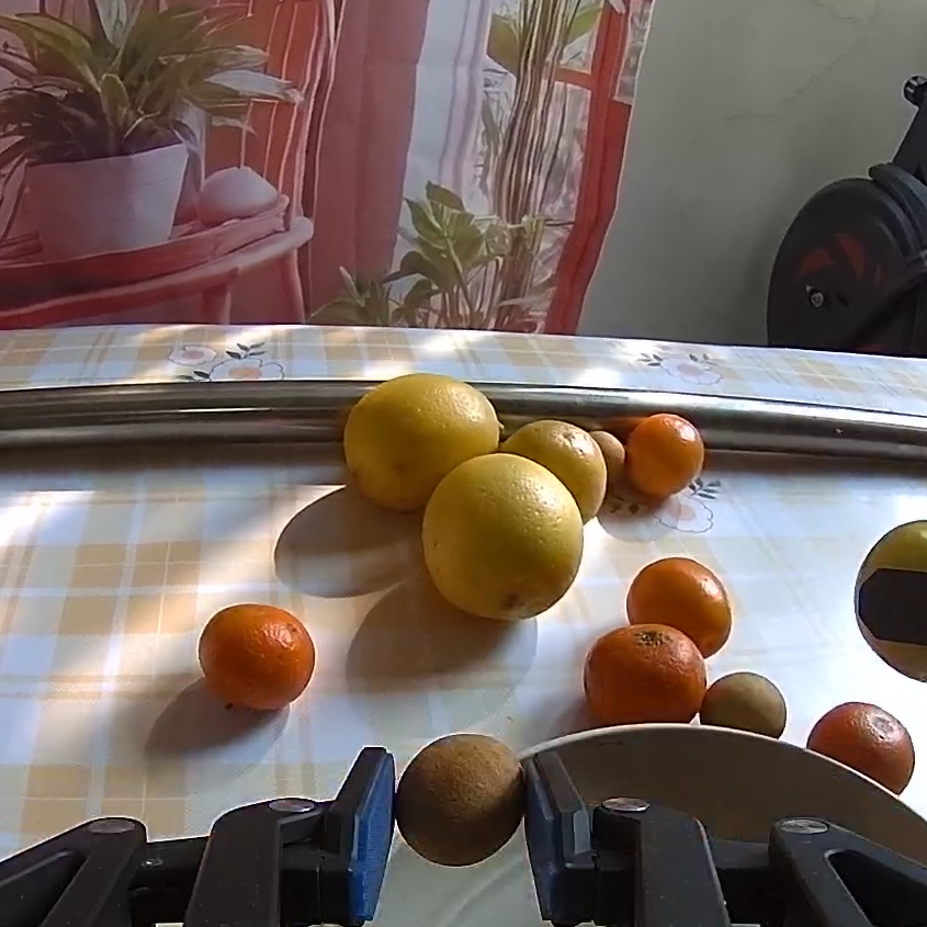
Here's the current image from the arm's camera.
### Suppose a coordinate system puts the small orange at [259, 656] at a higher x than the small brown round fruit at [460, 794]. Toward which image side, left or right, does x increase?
Left.

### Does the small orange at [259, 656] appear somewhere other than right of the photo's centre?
Yes.

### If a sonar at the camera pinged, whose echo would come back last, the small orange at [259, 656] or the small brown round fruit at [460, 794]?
The small orange.

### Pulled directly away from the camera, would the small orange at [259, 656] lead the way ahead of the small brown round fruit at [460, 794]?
Yes.

